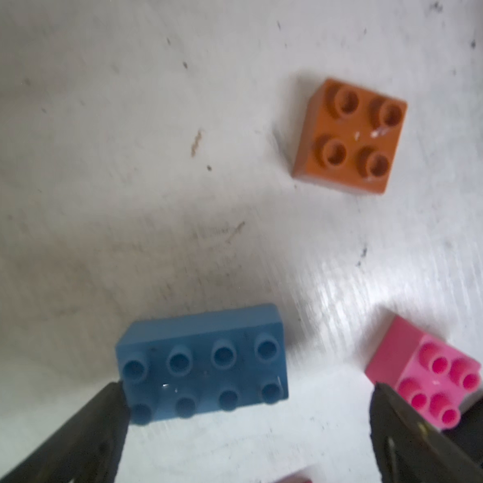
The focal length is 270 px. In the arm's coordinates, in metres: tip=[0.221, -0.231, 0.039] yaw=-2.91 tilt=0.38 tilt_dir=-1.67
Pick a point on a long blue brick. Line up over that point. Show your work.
Long blue brick: pixel (203, 362)
Where the gripper would land: (245, 384)
Offset right in the picture ≈ -0.015 m
Offset up in the picture ≈ 0.009 m
Picture right, in the arm's axes = (cos(yaw), sin(yaw)) = (cos(-2.91), sin(-2.91)) = (-0.973, -0.230)
Picture up, in the arm's axes = (-sin(yaw), cos(yaw)) = (0.230, -0.973)
Move = offset right × picture right + offset up × picture up = -0.015 × (-0.973, -0.230) + 0.009 × (0.230, -0.973) = (0.017, -0.005) m
Goal = tip + move = (0.221, -0.231) + (0.017, -0.005) = (0.238, -0.236) m
Length of the move = √(0.017² + (-0.005)²) = 0.018 m
Lined up before moving (within 0.02 m)? 0.018 < 0.02, so yes
